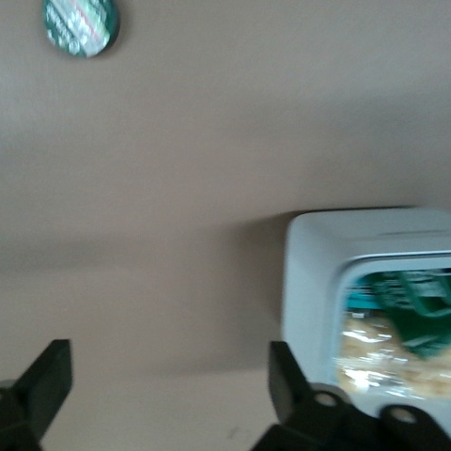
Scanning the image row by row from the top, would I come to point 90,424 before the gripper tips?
No.

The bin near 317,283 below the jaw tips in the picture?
No.

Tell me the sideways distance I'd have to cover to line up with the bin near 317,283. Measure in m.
Right by 0.097 meters.

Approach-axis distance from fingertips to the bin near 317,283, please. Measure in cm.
9.1 centimeters.

